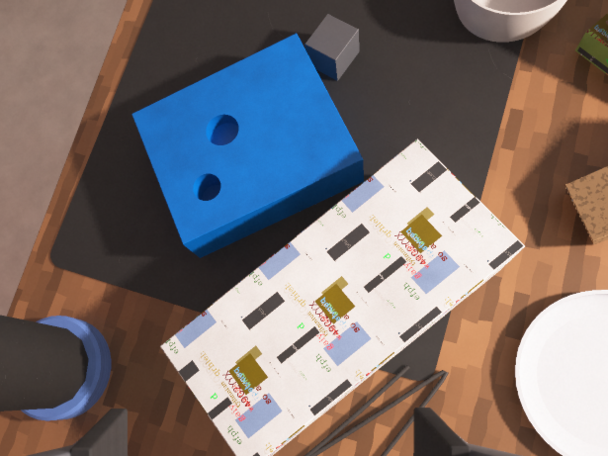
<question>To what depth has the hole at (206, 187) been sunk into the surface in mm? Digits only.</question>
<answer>25</answer>
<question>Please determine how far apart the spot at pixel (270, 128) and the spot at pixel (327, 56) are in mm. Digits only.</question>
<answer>88</answer>
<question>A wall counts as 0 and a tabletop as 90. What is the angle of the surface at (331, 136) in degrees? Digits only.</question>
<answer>90</answer>
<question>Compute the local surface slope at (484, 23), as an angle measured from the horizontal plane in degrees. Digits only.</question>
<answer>83</answer>
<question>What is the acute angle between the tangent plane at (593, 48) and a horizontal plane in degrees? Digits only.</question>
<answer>90</answer>
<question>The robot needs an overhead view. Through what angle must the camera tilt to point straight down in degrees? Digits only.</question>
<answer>19</answer>
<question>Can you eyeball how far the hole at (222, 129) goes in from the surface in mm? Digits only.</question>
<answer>15</answer>
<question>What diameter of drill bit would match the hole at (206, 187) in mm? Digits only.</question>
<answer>24</answer>
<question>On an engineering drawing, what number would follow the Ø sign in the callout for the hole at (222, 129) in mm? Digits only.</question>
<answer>29</answer>
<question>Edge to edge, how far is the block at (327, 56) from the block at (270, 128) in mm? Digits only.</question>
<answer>4</answer>
